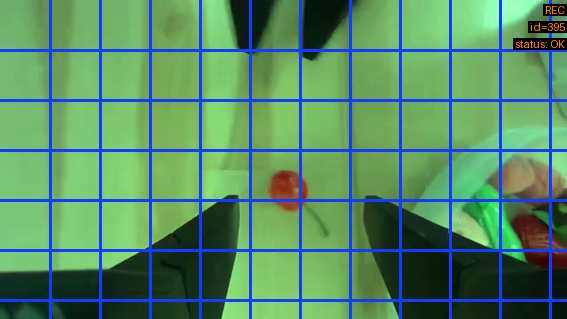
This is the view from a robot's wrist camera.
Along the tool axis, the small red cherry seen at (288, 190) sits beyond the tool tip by 5.0 cm.
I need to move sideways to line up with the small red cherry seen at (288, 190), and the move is 0.7 cm left.
